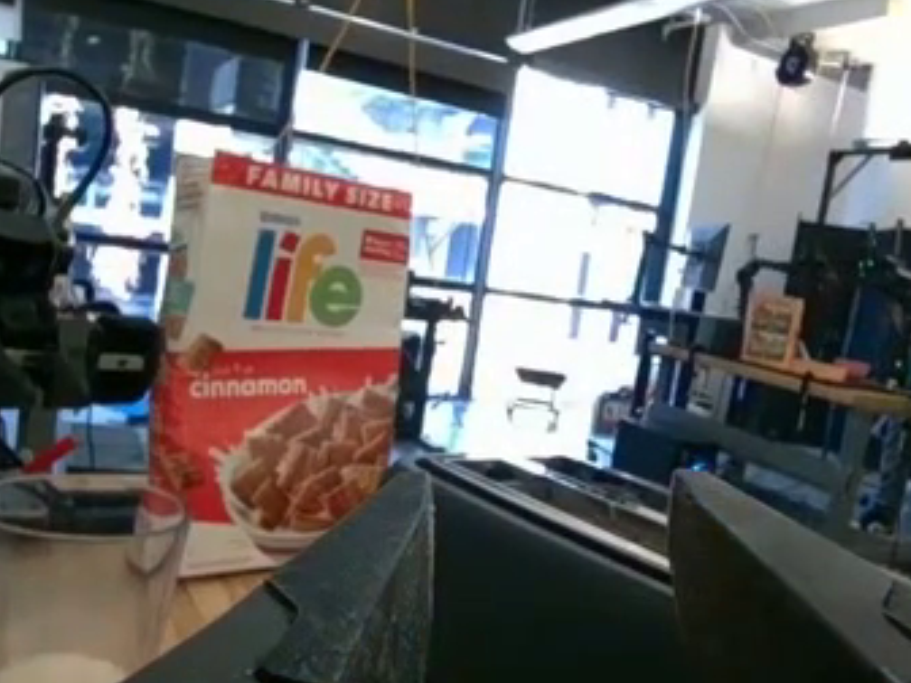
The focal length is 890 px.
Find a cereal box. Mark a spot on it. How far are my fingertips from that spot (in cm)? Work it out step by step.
Where the fingertips would meet: pixel (574, 522), depth: about 10.9 cm
Cereal box: pixel (283, 350), depth: about 69.9 cm
Ahead = object depth - fingertip depth = 69.9 - 10.9 = 59.0 cm
Right of the fingertips: about -17.3 cm
Down from the fingertips: about -3.5 cm
Distance = sqrt(ahead^2 + right^2 + down^2) = sqrt(59.0^2 + (-17.3)^2 + (-3.5)^2) = 61.6 cm
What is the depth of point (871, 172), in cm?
479.4
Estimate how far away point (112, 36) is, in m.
4.701
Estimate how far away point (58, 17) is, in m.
4.600
